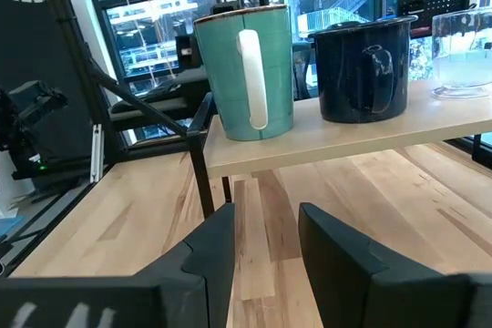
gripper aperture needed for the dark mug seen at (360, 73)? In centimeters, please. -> Somewhere near 8.2 cm.
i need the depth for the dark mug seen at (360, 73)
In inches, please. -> The depth is 10.5 in.
